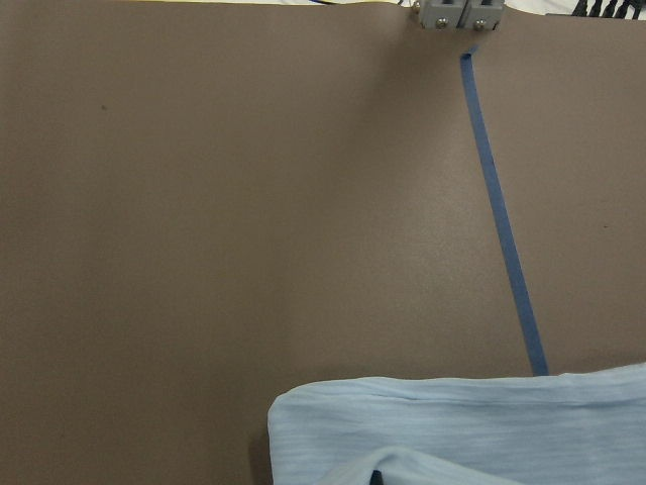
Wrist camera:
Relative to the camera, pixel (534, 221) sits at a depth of 32.1 cm.
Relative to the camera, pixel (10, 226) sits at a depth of 29.1 cm.
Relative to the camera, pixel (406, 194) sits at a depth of 32.3 cm.
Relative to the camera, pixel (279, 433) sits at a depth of 24.3 cm.
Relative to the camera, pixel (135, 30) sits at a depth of 37.3 cm.
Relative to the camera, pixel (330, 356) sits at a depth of 27.0 cm.
